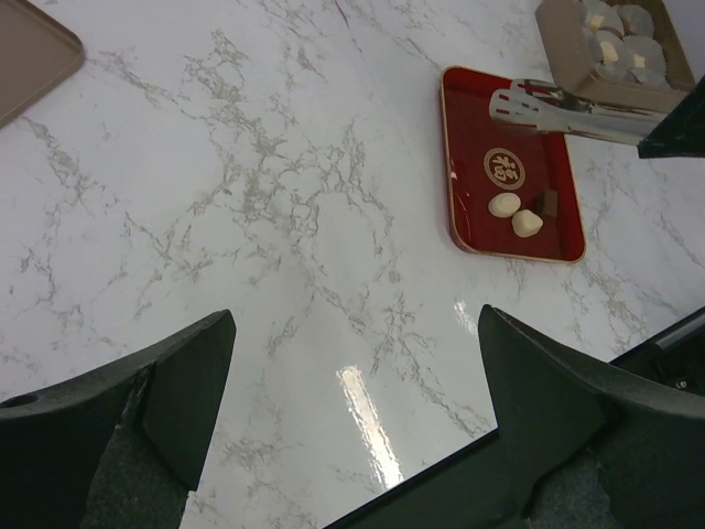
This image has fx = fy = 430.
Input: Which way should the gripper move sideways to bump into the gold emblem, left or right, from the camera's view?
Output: Right
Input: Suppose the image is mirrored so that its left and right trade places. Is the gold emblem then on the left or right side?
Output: Left
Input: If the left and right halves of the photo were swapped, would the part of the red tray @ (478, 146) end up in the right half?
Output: No
